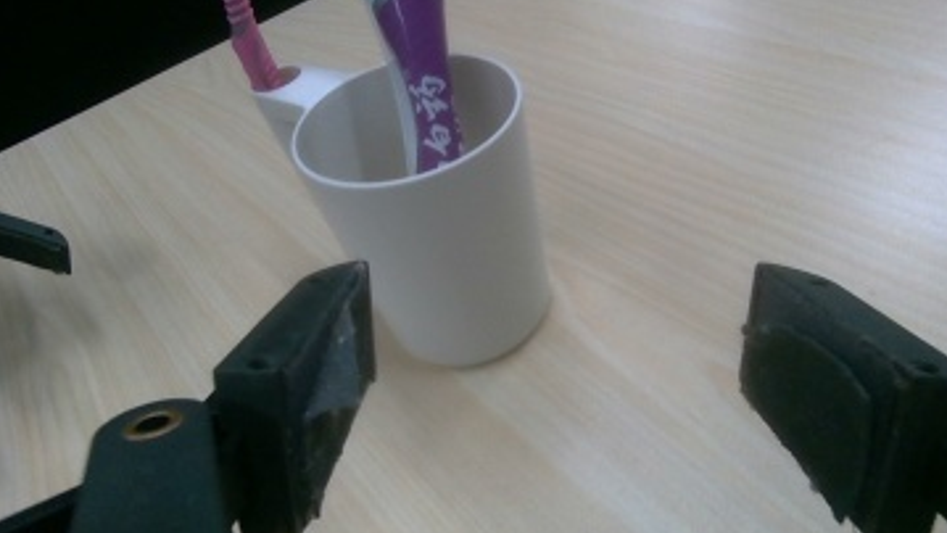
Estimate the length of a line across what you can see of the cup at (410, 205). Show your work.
True span ≈ 6.6 cm
Edge pixels: (344, 244), (525, 140)
Apparent span = √((525 - 344)² + (244 - 140)²) = 209 px
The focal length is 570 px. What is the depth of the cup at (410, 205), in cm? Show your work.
Distance = focal length × true span / apparent span = 570 × 6.6 / 209 = 18.0 cm
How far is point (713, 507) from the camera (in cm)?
17.4
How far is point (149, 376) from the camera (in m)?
0.255
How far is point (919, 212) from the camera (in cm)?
23.8
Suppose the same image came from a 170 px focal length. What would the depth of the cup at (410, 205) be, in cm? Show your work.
Distance = focal length × true span / apparent span = 170 × 6.6 / 209 = 5.4 cm
